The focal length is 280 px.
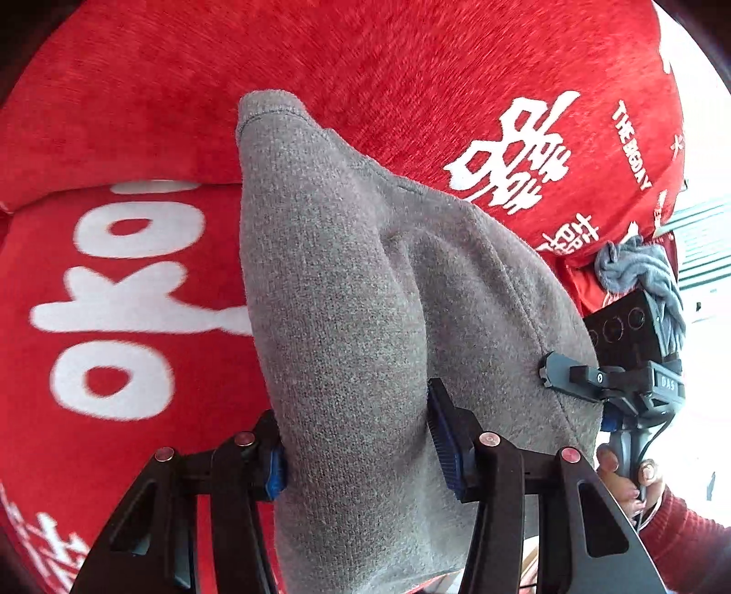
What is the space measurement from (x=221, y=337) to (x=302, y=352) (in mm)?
154

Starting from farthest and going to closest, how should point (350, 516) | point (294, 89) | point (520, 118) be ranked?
1. point (520, 118)
2. point (294, 89)
3. point (350, 516)

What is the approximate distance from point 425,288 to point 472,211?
0.069 metres

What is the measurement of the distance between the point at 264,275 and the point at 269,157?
0.178ft

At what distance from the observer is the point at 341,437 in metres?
0.084

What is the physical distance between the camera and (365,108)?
0.170m

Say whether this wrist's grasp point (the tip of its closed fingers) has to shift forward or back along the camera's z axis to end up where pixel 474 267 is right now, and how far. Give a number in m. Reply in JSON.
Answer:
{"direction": "forward", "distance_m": 0.033}

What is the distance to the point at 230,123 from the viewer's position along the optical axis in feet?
0.505

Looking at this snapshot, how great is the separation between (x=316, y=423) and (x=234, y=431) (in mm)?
146

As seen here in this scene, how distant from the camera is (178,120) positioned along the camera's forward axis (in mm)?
134

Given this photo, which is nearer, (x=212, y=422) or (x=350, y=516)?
(x=350, y=516)

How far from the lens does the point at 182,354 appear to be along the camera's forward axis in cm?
18.7

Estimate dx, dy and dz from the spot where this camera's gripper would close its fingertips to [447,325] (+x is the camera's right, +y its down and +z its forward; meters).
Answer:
(0.043, -0.027, 0.018)

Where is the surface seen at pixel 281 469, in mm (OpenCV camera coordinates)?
(-28, 52, 79)

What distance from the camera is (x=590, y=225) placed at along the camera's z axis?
0.421m

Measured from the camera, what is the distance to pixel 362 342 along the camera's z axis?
0.093 metres

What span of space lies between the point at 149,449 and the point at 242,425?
0.275 feet

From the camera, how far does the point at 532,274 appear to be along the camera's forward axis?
0.173 metres

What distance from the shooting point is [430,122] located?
0.628ft

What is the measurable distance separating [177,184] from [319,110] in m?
0.181

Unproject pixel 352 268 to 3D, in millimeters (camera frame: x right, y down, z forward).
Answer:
(-5, -14, 98)

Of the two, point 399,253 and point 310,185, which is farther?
point 399,253

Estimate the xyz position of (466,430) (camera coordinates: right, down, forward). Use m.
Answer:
(0.034, 0.040, 0.086)

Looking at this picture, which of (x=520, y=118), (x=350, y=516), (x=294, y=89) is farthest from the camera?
(x=520, y=118)

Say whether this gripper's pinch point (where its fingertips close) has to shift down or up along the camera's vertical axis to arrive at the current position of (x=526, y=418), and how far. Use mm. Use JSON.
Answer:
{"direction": "down", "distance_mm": 32}

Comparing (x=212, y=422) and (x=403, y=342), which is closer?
(x=403, y=342)

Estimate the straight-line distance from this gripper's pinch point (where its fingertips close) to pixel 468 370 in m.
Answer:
0.057
